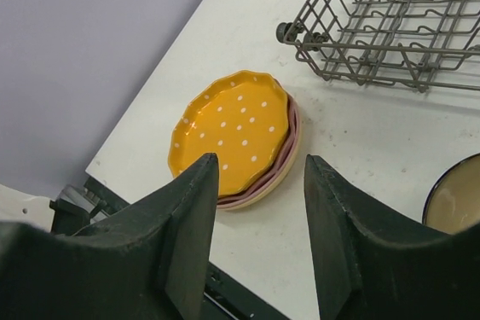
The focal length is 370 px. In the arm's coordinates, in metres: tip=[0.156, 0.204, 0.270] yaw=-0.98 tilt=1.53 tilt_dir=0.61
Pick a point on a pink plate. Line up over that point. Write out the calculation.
Pink plate: pixel (291, 150)
Spot straight below the gripper: (419, 289)
Gap right in the image ~ -0.109 m
Gap up in the image ~ 0.168 m
Image right, in the arm's axes = (cos(yaw), sin(yaw)) = (cos(-0.98), sin(-0.98)) = (0.557, -0.830)
Image up, in the arm's axes = (-sin(yaw), cos(yaw)) = (0.830, 0.557)
Move = gap right * image right + gap up * image up = -0.109 * (0.557, -0.830) + 0.168 * (0.830, 0.557) = (0.079, 0.184) m
Target = tip + move = (0.156, 0.204) + (0.079, 0.184) = (0.235, 0.388) m
Length of the move = sqrt(0.079**2 + 0.184**2) = 0.200 m
Already lined up (within 0.02 m)? 0.200 >= 0.02, so no
